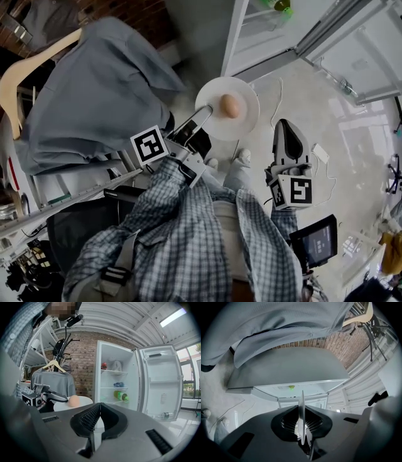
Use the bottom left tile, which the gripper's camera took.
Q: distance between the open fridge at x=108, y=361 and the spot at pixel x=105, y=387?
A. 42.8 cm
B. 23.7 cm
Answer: A. 42.8 cm
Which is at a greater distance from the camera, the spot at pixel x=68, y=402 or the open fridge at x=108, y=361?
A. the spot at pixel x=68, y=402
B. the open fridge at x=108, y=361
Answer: B. the open fridge at x=108, y=361
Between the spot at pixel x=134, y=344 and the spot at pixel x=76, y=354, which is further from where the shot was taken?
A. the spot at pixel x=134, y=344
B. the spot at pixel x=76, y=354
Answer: A. the spot at pixel x=134, y=344
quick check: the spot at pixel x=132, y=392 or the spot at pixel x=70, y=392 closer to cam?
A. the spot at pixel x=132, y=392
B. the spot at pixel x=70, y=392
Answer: B. the spot at pixel x=70, y=392
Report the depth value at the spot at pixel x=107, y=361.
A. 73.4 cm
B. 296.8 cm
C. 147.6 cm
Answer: A. 73.4 cm
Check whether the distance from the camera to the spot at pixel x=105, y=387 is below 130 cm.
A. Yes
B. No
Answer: A. Yes
